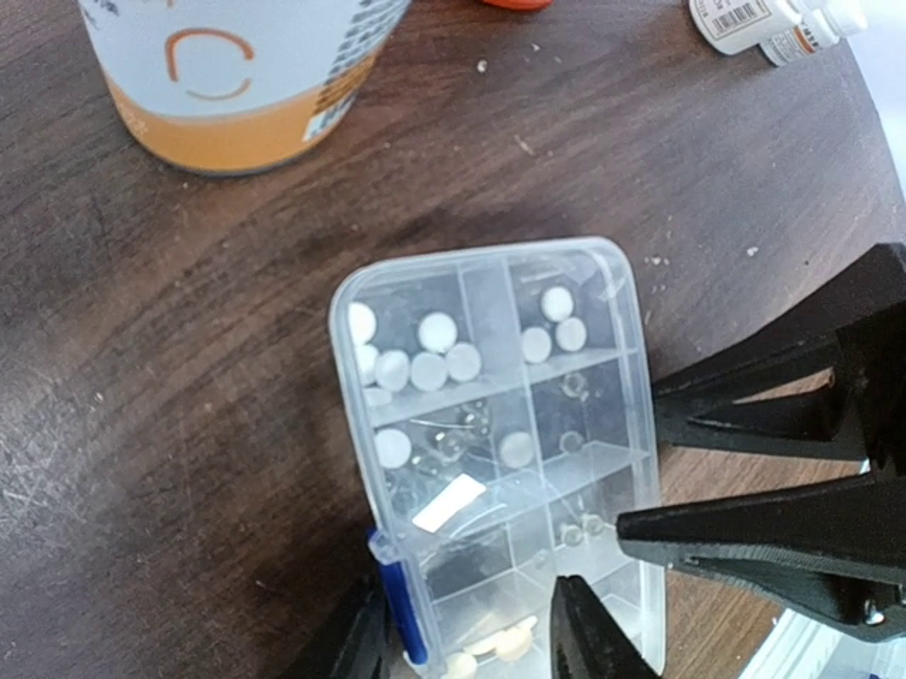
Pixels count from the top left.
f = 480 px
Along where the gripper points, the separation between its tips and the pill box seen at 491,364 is 3.0 cm.
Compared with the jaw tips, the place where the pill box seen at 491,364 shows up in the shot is higher.
